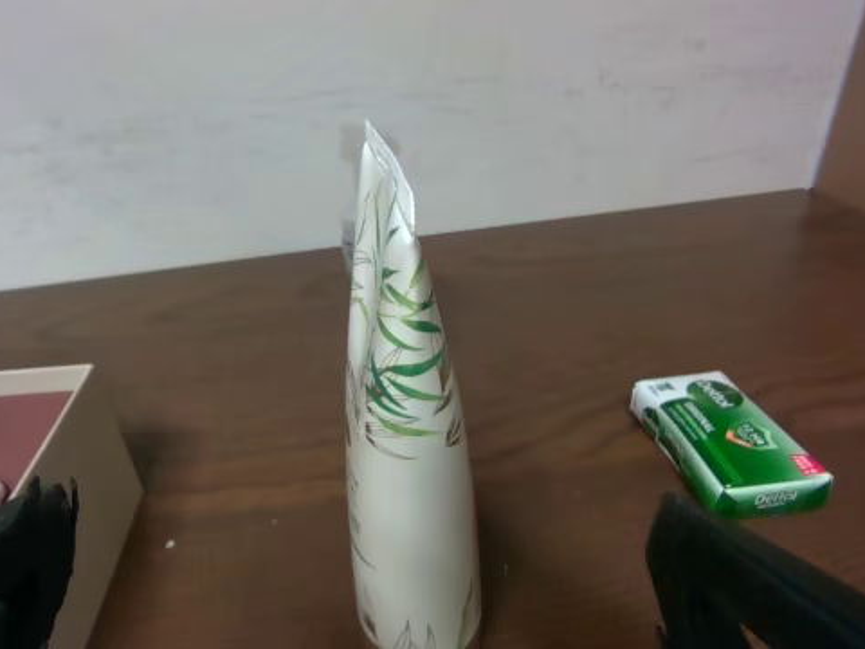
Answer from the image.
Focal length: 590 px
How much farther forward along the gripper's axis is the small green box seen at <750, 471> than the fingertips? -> The approach depth from the fingertips to the small green box seen at <750, 471> is about 150 millimetres.
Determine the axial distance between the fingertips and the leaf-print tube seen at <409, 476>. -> Looking down the gripper's axis, the fingertips are behind the leaf-print tube seen at <409, 476> by 69 millimetres.
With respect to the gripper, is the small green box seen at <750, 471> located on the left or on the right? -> Relative to the gripper, the small green box seen at <750, 471> is on the right.
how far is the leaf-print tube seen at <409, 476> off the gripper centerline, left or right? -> In the left-right direction, the leaf-print tube seen at <409, 476> is displaced from the claw by 15 millimetres right.
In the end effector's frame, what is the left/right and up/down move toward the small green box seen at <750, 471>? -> To center the small green box seen at <750, 471> on the tool axis, the gripper moves 184 millimetres right and 107 millimetres down.
